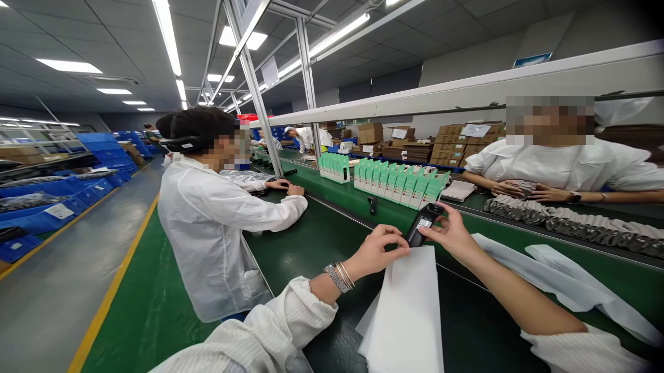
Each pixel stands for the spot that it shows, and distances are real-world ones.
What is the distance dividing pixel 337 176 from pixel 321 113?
518 millimetres

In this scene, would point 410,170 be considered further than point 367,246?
Yes

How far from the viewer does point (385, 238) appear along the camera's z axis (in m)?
0.324

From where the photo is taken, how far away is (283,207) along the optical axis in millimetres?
595

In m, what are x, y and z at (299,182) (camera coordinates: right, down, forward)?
(-0.215, -0.052, 1.221)

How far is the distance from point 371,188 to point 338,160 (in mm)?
294

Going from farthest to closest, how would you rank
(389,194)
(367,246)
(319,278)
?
(389,194), (367,246), (319,278)

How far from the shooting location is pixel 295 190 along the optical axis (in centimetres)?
83.7

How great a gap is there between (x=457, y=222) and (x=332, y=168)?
2.557 ft

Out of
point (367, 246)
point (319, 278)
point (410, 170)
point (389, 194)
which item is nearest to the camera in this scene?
point (319, 278)

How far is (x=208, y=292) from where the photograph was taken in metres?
0.604

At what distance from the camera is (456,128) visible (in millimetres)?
2728

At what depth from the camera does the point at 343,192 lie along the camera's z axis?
3.444 feet

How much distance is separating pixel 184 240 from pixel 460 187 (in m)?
1.158

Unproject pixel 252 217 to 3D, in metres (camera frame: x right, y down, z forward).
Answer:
(-0.238, 0.123, 0.517)

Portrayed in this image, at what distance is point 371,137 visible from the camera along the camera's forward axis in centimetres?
446.6

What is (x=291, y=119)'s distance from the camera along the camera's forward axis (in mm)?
730

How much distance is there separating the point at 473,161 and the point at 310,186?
3.232 feet

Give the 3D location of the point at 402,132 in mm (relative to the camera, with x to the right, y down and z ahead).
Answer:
(1609, -1589, 3566)

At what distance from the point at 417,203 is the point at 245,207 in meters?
0.638

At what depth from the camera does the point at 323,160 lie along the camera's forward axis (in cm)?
107.2
